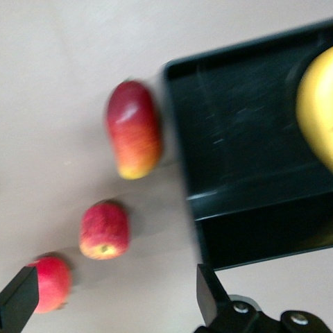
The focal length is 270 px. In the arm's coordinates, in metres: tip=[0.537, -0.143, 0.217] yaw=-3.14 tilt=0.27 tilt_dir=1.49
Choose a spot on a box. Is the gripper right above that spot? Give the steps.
Box: pixel (245, 146)
Where the gripper would land: (130, 170)
Gap right in the image ≈ 0.155 m
Gap up in the image ≈ 0.014 m
Image right, in the arm's axes = (cos(yaw), sin(yaw)) = (cos(-3.14), sin(-3.14)) = (-1.000, -0.002)
Image up, in the arm's axes = (-sin(yaw), cos(yaw)) = (0.002, -1.000)
Move = gap right * image right + gap up * image up = 0.155 * (-1.000, -0.002) + 0.014 * (0.002, -1.000) = (-0.155, -0.014) m
Goal = tip + move = (0.537, -0.143) + (-0.155, -0.014) = (0.382, -0.157) m
Distance to move = sqrt((-0.155)^2 + (-0.014)^2) = 0.156 m
Lined up (within 0.02 m)? 0.156 >= 0.02, so no
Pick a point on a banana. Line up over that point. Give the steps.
Banana: pixel (329, 117)
Where the gripper would land: (130, 170)
Gap right in the image ≈ 0.238 m
Gap up in the image ≈ 0.059 m
Image right, in the arm's axes = (cos(yaw), sin(yaw)) = (cos(-3.14), sin(-3.14)) = (-1.000, -0.002)
Image up, in the arm's axes = (-sin(yaw), cos(yaw)) = (0.002, -1.000)
Move = gap right * image right + gap up * image up = 0.238 * (-1.000, -0.002) + 0.059 * (0.002, -1.000) = (-0.238, -0.059) m
Goal = tip + move = (0.537, -0.143) + (-0.238, -0.059) = (0.299, -0.202) m
Distance to move = sqrt((-0.238)^2 + (-0.059)^2) = 0.245 m
Already lined up (within 0.02 m)? 0.245 >= 0.02, so no
